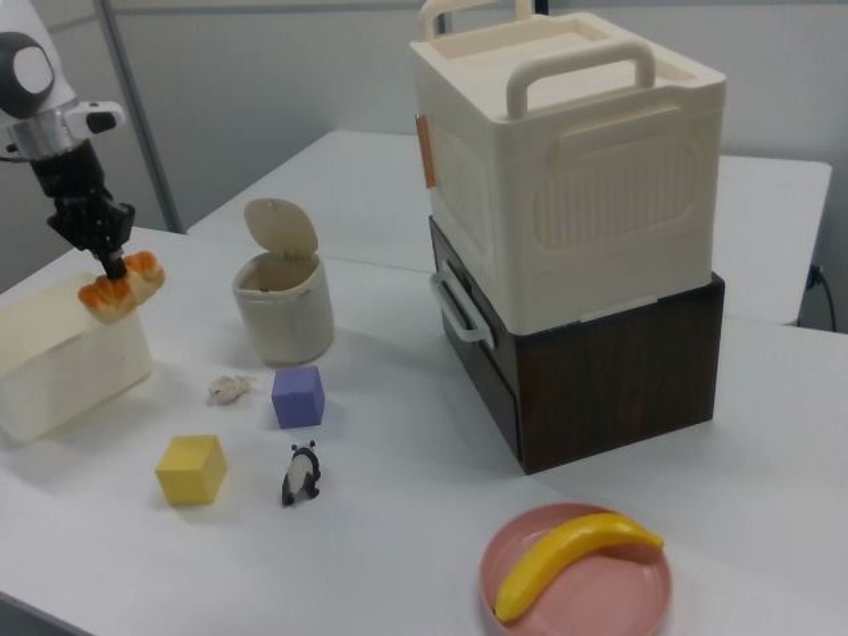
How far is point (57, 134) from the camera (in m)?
0.938
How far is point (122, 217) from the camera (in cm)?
99.5
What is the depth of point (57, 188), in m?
0.970
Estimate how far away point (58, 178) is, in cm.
96.4
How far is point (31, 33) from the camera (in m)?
0.895
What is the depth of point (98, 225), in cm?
101.7
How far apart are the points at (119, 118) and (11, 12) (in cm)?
15.5
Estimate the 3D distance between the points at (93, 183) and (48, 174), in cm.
5.1
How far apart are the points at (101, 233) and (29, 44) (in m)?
0.247
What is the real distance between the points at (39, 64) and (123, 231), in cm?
22.4
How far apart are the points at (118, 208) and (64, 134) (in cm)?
10.7
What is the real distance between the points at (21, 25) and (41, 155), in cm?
14.8
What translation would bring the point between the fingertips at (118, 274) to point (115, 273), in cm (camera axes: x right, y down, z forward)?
0.2, -0.1, -1.6
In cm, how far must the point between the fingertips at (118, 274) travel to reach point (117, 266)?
2.0
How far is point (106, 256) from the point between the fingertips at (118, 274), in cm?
3.6
